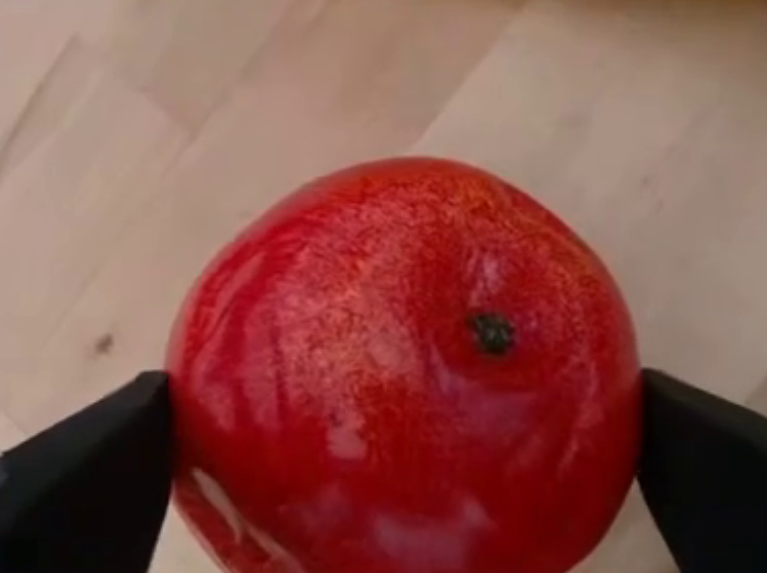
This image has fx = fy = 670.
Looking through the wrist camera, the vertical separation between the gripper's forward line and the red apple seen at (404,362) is 1.7cm up.
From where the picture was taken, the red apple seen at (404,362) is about 8.5cm away.
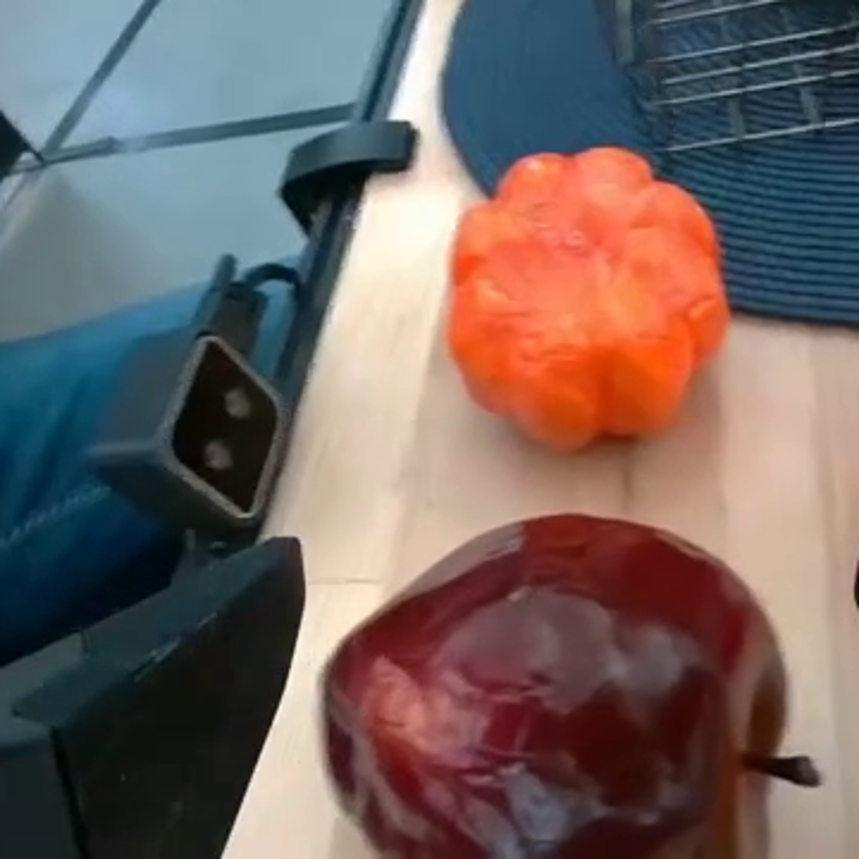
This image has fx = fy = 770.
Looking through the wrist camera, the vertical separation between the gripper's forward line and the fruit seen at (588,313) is 1.7cm up.
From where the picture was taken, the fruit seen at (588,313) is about 18.5cm away.
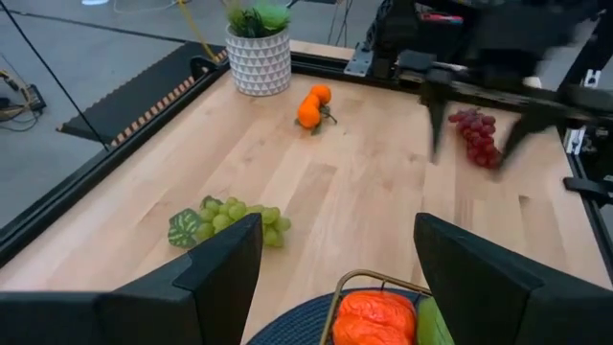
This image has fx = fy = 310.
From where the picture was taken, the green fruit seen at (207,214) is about 39.5cm away.
